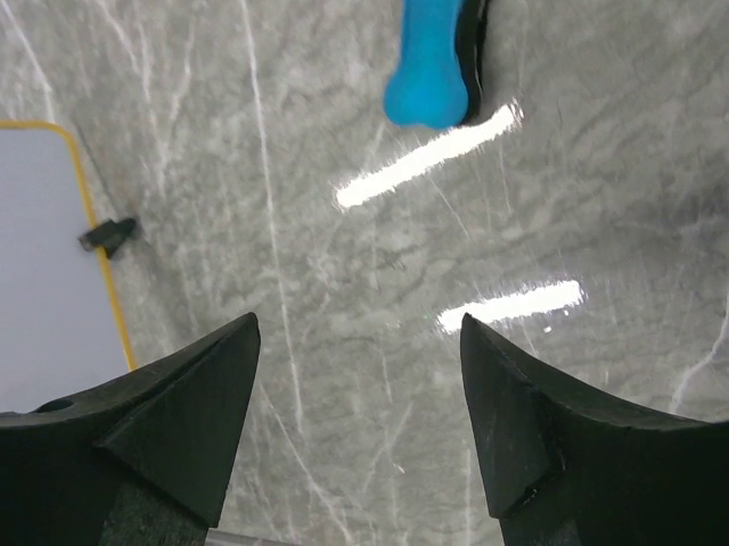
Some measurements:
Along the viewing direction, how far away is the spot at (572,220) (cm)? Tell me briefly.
Looking through the camera, the spot at (572,220) is about 18.4 centimeters away.

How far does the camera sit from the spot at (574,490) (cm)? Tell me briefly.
The range from the camera to the spot at (574,490) is 6.3 centimeters.

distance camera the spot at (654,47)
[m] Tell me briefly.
Looking through the camera, the spot at (654,47) is about 0.153 meters away.

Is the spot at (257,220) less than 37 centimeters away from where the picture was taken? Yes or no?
Yes

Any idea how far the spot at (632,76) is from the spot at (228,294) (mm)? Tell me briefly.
The distance from the spot at (632,76) to the spot at (228,294) is 272 millimeters.

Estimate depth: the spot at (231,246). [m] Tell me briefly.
Seen from the camera, the spot at (231,246) lies at a depth of 0.305 meters.

